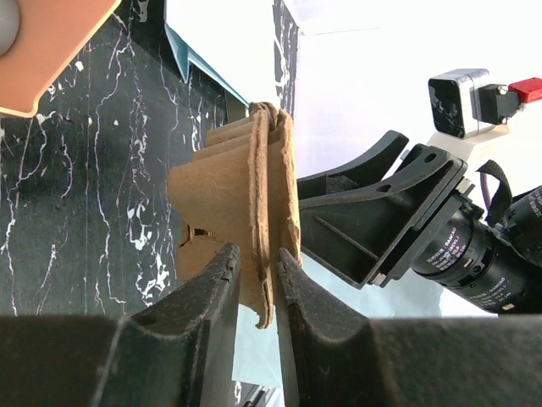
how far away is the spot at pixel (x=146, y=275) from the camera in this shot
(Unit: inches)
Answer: 12.9 in from the camera.
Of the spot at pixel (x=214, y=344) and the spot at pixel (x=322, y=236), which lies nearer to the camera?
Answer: Should be the spot at pixel (x=214, y=344).
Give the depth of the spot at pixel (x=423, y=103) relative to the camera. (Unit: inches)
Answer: 30.9 in from the camera.
